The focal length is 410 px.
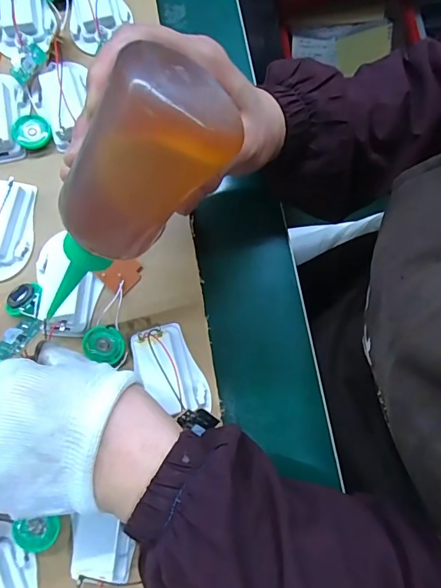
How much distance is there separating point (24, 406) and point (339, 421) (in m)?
0.277

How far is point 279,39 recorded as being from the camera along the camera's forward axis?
91.9 cm

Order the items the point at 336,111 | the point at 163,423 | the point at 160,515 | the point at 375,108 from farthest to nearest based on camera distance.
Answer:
the point at 375,108, the point at 336,111, the point at 163,423, the point at 160,515

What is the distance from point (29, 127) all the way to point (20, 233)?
0.087m

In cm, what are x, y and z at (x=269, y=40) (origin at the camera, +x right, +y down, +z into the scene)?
(11.0, -56.4, 91.3)

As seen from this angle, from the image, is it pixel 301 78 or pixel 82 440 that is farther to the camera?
pixel 301 78

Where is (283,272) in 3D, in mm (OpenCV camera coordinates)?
(49, -16, 316)

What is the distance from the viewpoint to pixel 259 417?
0.298 metres

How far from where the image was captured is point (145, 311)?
30.8cm

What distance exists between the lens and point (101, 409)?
21.2cm

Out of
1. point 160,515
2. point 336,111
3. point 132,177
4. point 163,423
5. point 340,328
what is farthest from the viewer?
point 340,328

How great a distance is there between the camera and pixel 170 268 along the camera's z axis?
1.027 ft

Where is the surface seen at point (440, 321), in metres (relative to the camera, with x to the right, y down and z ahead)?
(0.115, 0.014, 0.215)

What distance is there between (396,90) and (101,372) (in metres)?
0.278

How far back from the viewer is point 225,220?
1.045 feet

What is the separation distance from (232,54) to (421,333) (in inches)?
11.78

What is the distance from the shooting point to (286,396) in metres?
0.301

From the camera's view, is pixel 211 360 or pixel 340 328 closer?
pixel 211 360

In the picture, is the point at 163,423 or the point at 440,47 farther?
the point at 440,47

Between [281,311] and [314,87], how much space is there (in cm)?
15.4

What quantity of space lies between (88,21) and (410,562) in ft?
1.449

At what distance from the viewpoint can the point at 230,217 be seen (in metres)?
0.319

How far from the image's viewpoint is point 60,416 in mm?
207
